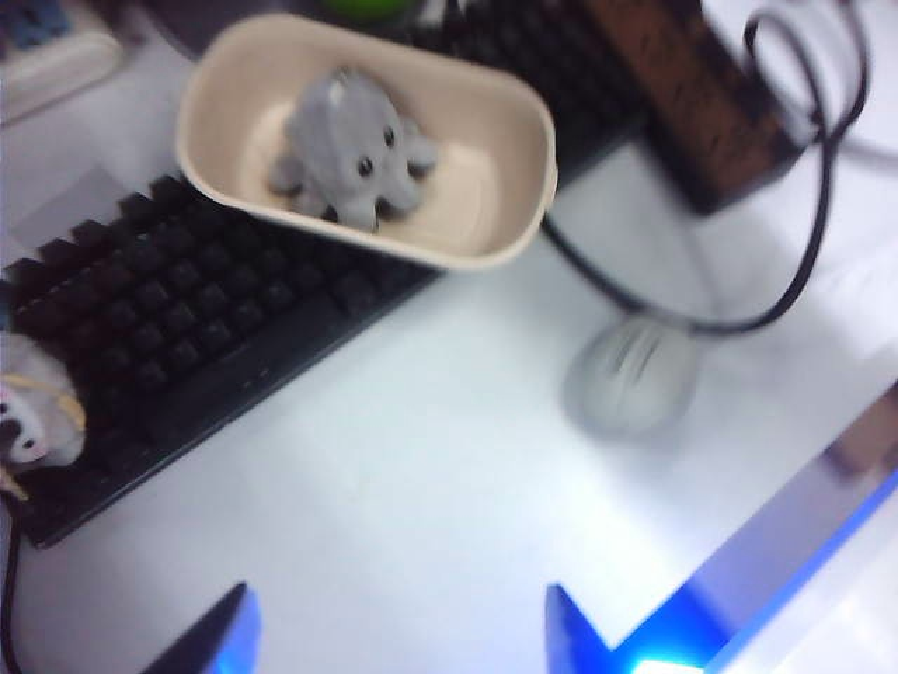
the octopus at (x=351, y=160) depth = 317 mm
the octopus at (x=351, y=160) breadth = 72 mm
